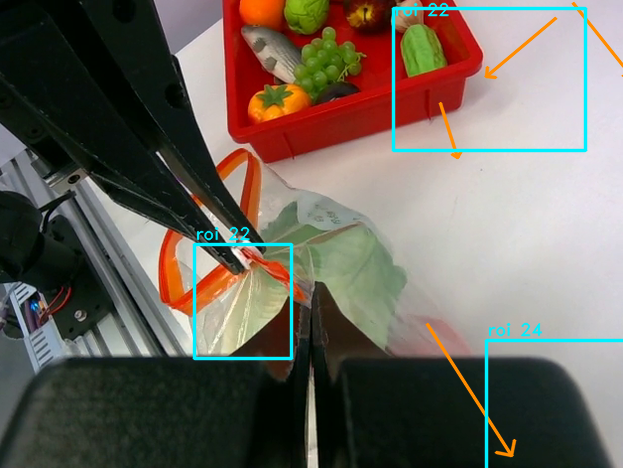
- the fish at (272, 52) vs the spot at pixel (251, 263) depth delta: 0.364 m
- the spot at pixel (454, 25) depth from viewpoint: 0.443 m
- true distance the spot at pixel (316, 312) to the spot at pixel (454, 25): 0.453 m
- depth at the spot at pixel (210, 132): 0.580 m
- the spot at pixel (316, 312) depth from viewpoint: 0.110 m
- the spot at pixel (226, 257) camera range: 0.181 m
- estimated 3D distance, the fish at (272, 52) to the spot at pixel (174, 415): 0.597 m
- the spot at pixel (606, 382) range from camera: 0.313 m
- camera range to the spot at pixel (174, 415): 0.031 m
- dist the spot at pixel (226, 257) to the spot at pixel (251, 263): 0.017 m
